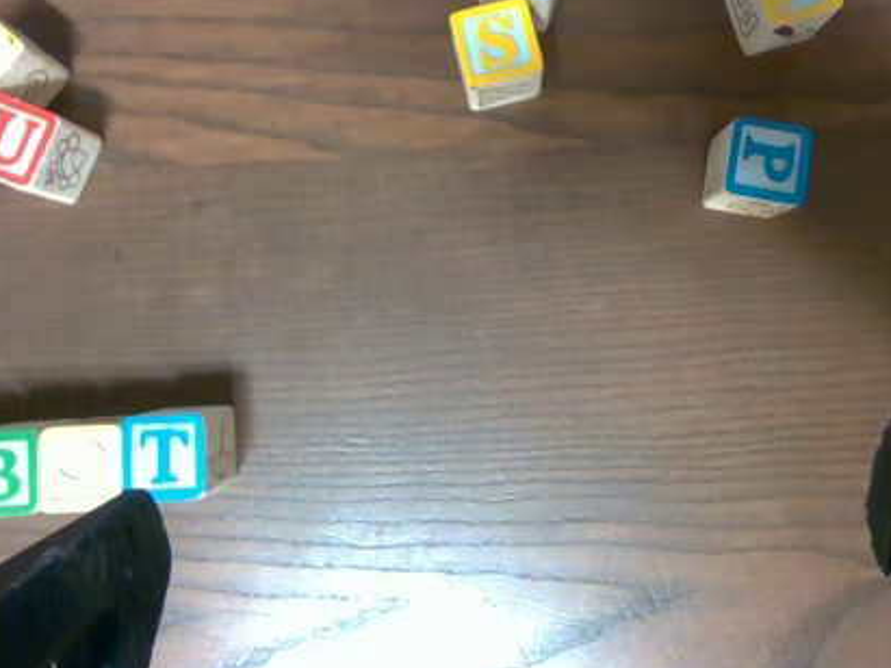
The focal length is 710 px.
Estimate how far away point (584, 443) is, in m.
0.28
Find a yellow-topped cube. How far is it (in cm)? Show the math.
Pixel: (493, 27)
Edges: (460, 62), (538, 44)
Size in the image = √((538 − 460)² + (62 − 44)²) = 80 px
Physical size ≈ 3.0 cm
Distance = focal length × physical size ÷ size in the image = 710 × 3.0 ÷ 80 = 26.6 cm
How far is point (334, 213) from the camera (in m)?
0.29
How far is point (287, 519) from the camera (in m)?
0.28
